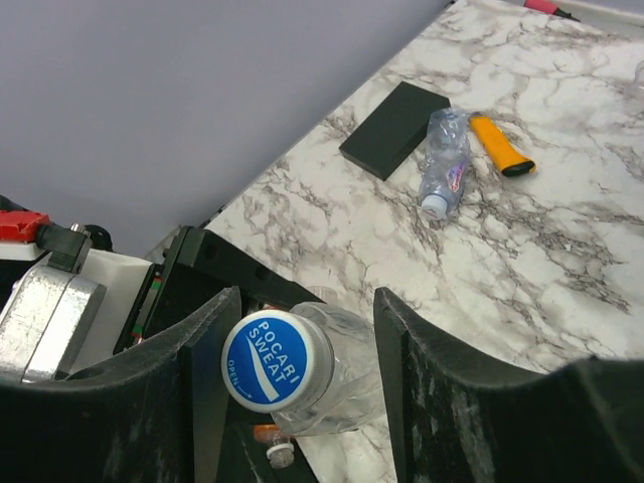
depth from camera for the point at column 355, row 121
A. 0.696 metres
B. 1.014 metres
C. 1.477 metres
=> A. 0.696 metres
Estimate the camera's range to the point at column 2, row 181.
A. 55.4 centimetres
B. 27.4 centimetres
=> A. 55.4 centimetres
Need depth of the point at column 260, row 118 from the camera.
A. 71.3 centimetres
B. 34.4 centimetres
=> A. 71.3 centimetres
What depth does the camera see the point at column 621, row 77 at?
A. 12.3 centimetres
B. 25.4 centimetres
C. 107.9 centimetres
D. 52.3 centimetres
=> D. 52.3 centimetres
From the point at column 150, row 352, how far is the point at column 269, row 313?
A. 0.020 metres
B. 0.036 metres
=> B. 0.036 metres
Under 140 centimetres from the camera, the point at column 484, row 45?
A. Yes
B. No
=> A. Yes
